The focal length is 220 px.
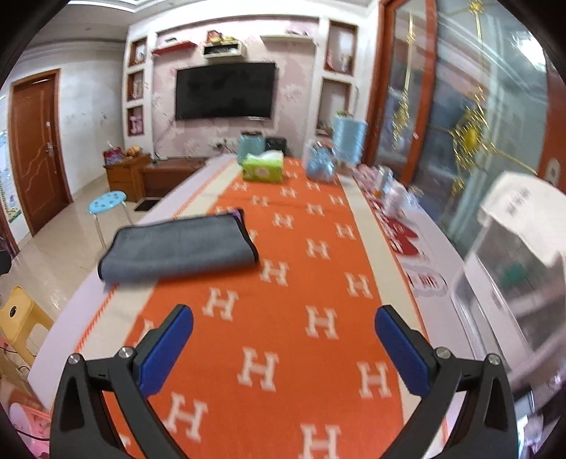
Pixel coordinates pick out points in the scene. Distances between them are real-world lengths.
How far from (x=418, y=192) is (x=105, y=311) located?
3.159ft

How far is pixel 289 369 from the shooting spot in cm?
23.2

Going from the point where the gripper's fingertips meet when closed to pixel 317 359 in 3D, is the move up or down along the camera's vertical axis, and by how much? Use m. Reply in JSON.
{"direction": "down", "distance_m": 0.113}

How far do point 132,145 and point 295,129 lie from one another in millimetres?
2029

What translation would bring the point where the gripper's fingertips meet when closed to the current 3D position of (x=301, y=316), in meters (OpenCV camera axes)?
(0.024, 0.071, 0.172)

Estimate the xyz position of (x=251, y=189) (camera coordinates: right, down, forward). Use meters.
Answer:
(-0.099, -0.163, 0.644)

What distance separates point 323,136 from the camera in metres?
2.000

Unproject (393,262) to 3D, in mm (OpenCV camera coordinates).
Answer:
(238, 42, 426)

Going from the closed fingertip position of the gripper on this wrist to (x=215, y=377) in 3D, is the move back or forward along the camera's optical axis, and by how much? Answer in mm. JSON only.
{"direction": "forward", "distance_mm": 82}

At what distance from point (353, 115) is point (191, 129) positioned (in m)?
1.746

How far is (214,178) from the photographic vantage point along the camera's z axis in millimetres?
707

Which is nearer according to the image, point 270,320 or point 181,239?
point 270,320

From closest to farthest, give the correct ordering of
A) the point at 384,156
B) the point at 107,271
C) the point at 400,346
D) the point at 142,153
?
the point at 400,346, the point at 107,271, the point at 384,156, the point at 142,153

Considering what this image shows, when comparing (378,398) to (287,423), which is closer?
(287,423)

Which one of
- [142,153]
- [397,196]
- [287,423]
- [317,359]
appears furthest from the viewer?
[142,153]

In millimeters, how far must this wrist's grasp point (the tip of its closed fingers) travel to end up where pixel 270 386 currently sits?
155

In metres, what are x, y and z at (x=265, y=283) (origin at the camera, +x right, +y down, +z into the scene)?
(-0.031, 0.066, 0.346)

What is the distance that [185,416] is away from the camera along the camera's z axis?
16.2 centimetres

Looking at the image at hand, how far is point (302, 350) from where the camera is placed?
0.256 metres

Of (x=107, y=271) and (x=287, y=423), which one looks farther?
(x=107, y=271)

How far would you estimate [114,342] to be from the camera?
21.0cm

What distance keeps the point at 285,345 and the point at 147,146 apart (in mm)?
2789

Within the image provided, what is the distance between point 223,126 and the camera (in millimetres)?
2033

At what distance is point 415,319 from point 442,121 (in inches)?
30.59

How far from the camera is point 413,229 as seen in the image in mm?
564

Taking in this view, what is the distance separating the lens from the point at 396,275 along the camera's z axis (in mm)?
392

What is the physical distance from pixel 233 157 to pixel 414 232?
82.3 cm
